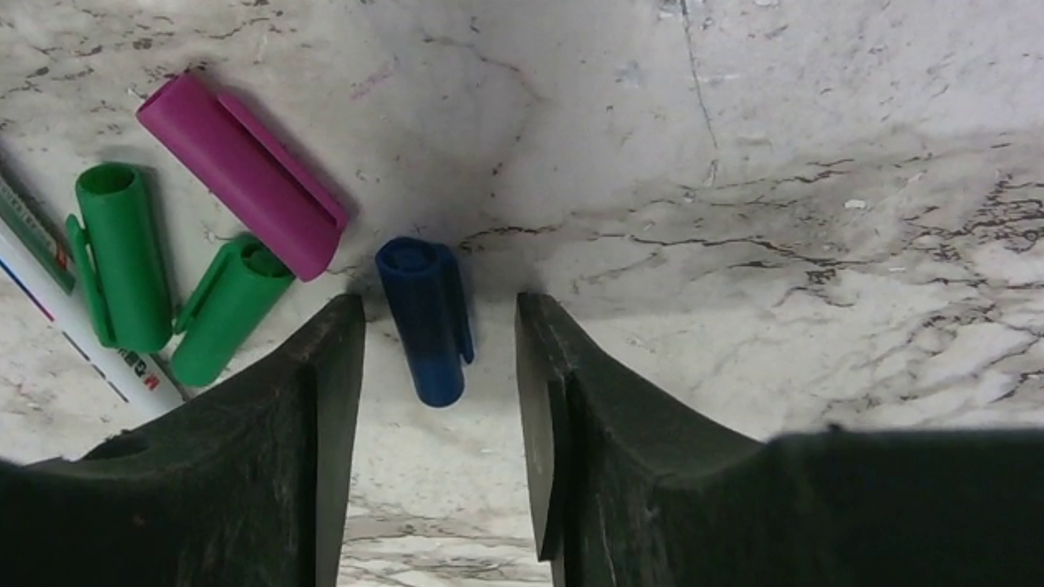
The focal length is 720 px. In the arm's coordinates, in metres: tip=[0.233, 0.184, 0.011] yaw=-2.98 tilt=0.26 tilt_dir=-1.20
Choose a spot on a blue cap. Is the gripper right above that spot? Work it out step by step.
Blue cap: pixel (424, 316)
Going straight down, the gripper lands at: (441, 306)
Offset right in the image ≈ -0.002 m
Offset up in the image ≈ 0.006 m
Image right, in the arm's axes = (cos(yaw), sin(yaw)) = (cos(-2.98), sin(-2.98)) = (-0.987, -0.161)
Image up, in the arm's axes = (-sin(yaw), cos(yaw)) = (0.161, -0.987)
Move = offset right × image right + offset up × image up = -0.002 × (-0.987, -0.161) + 0.006 × (0.161, -0.987) = (0.003, -0.006) m
Goal = tip + move = (0.233, 0.184) + (0.003, -0.006) = (0.236, 0.178) m
Distance to move = √(0.003² + (-0.006)²) = 0.007 m
Lined up (within 0.02 m)? 0.007 < 0.02, so yes
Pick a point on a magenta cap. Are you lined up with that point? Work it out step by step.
Magenta cap: pixel (240, 173)
Going straight down, the gripper lands at: (441, 306)
Offset right in the image ≈ -0.032 m
Offset up in the image ≈ 0.038 m
Image right, in the arm's axes = (cos(yaw), sin(yaw)) = (cos(-2.98), sin(-2.98)) = (-0.987, -0.161)
Image up, in the arm's axes = (-sin(yaw), cos(yaw)) = (0.161, -0.987)
Move = offset right × image right + offset up × image up = -0.032 × (-0.987, -0.161) + 0.038 × (0.161, -0.987) = (0.038, -0.032) m
Goal = tip + move = (0.233, 0.184) + (0.038, -0.032) = (0.271, 0.152) m
Distance to move = √(0.038² + (-0.032)²) = 0.050 m
Lined up (within 0.02 m)? 0.050 ≥ 0.02, so no
